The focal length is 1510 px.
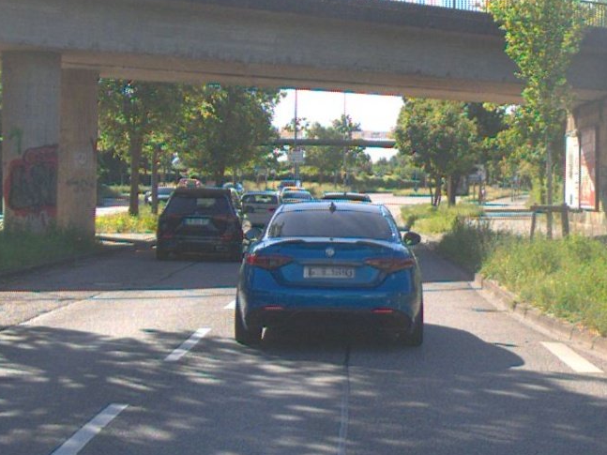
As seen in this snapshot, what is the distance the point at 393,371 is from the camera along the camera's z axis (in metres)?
13.0

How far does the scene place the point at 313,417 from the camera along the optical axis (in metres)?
10.4

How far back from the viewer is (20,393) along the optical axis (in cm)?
1136

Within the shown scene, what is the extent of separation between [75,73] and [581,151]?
21396mm

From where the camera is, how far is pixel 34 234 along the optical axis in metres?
29.2

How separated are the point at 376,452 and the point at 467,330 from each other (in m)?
8.60

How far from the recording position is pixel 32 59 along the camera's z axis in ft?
118

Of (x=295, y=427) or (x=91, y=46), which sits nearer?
(x=295, y=427)

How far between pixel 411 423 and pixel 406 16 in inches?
1220

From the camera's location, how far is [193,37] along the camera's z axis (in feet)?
122

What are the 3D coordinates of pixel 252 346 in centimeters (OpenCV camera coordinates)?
(-49, 110, 1485)

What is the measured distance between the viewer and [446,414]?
10.6m

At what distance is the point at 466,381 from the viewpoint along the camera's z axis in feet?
41.0

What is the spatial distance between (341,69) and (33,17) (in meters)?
9.40

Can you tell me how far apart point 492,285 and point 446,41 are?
19.2 m

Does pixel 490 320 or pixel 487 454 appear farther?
pixel 490 320

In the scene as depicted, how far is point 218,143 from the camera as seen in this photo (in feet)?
248

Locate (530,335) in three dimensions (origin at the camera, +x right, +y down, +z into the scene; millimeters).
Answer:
(2563, 1164, 17030)

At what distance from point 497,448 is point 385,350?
560 centimetres

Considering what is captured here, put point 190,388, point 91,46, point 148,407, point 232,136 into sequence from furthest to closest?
point 232,136
point 91,46
point 190,388
point 148,407

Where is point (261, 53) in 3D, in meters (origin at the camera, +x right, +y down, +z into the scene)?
(-1.08, -4.27, 38.78)

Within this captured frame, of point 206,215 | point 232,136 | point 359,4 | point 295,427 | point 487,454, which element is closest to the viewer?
point 487,454

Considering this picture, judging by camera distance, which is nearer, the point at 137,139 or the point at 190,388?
the point at 190,388
